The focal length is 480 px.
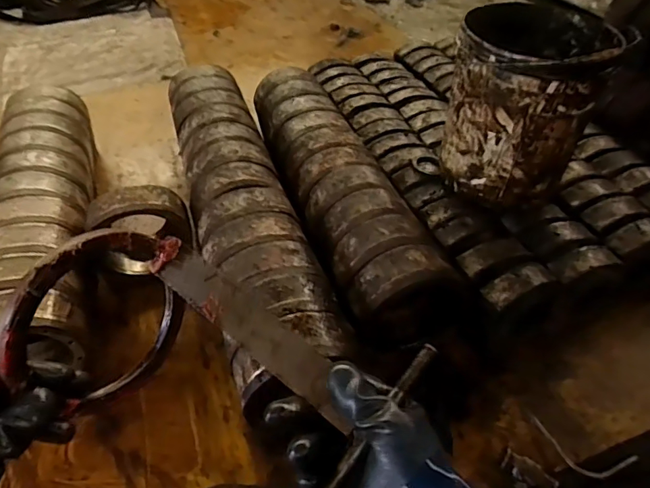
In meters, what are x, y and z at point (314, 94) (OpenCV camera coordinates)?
(-0.028, -0.416, 1.329)

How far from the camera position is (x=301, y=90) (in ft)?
4.404

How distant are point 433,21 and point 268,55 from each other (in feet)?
2.570

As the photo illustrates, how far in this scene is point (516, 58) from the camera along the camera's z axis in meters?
0.815

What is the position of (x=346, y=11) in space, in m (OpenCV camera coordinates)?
(0.108, -1.168, 2.386)

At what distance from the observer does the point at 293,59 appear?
6.607 feet

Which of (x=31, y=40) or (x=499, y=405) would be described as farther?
(x=31, y=40)

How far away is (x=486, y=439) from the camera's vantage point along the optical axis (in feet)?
2.991

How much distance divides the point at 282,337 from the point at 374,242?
0.579 meters

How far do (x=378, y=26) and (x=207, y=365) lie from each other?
183.2 centimetres

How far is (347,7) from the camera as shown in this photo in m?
2.420

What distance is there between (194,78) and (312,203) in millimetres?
636

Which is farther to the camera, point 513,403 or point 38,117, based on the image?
point 38,117

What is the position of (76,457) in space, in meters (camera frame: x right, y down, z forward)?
(-0.454, 0.390, 0.880)

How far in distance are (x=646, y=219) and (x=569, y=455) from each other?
51.8cm

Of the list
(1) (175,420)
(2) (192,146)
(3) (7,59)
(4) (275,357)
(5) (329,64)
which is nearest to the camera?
(4) (275,357)

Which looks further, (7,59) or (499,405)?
(7,59)

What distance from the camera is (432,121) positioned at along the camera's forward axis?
1.334m

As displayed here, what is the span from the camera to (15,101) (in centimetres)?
132.3

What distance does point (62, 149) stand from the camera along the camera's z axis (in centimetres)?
120.9

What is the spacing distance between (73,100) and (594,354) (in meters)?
1.530

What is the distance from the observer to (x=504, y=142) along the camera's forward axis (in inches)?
36.78

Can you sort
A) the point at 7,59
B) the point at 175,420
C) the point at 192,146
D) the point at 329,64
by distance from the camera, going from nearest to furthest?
the point at 175,420 → the point at 192,146 → the point at 329,64 → the point at 7,59
